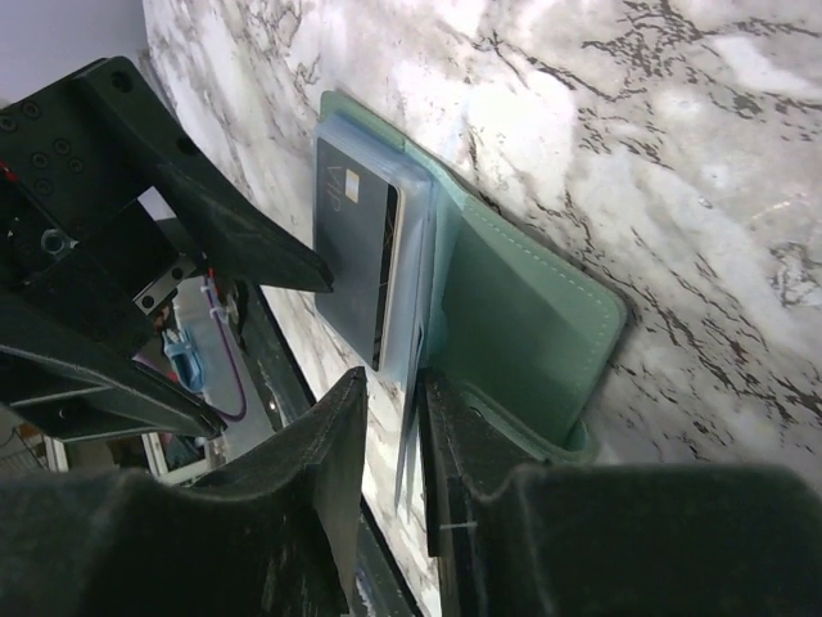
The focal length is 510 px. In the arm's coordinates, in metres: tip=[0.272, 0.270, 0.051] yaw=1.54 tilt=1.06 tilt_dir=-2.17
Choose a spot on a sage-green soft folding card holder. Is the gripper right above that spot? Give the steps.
Sage-green soft folding card holder: pixel (523, 328)
Where the gripper would land: (477, 351)
Error right in the image: about 0.020 m
Error up in the image: about 0.015 m
Image right, in the arm's axes = (cos(yaw), sin(yaw)) = (cos(1.54), sin(1.54)) = (0.031, 1.000)
Image up, in the arm's axes = (-sin(yaw), cos(yaw)) = (-1.000, 0.031)
Move = error right * image right + error up * image up = 0.020 * (0.031, 1.000) + 0.015 * (-1.000, 0.031) = (-0.014, 0.020) m
Target = tip + move = (0.272, 0.270) + (-0.014, 0.020) = (0.258, 0.290) m
Length of the move = sqrt((-0.014)^2 + 0.020^2) = 0.024 m
Lined up (within 0.02 m)? 0.024 >= 0.02, so no
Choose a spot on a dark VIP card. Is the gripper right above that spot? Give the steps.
Dark VIP card: pixel (355, 208)
Where the gripper would land: (477, 351)
Error right in the image: about -0.059 m
Error up in the image: about 0.039 m
Image right, in the arm's axes = (cos(yaw), sin(yaw)) = (cos(1.54), sin(1.54)) = (0.031, 1.000)
Image up, in the arm's axes = (-sin(yaw), cos(yaw)) = (-1.000, 0.031)
Move = error right * image right + error up * image up = -0.059 * (0.031, 1.000) + 0.039 * (-1.000, 0.031) = (-0.041, -0.058) m
Target = tip + move = (0.272, 0.270) + (-0.041, -0.058) = (0.231, 0.212) m
Length of the move = sqrt((-0.041)^2 + (-0.058)^2) = 0.071 m
Lined up (within 0.02 m)? 0.071 >= 0.02, so no
